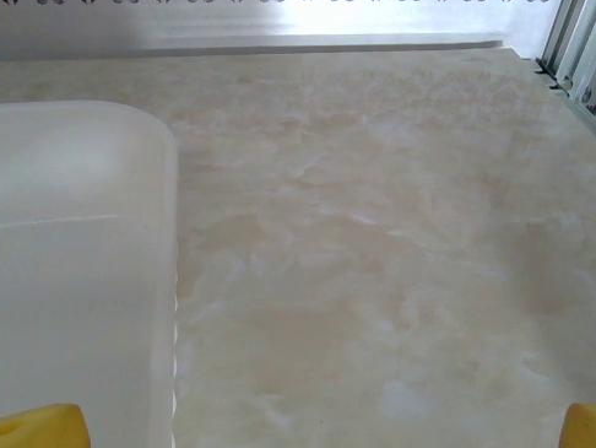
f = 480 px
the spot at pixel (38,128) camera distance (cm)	22.6
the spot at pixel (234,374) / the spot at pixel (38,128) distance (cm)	14.2
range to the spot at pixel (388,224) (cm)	26.4
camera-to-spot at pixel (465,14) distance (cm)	43.7
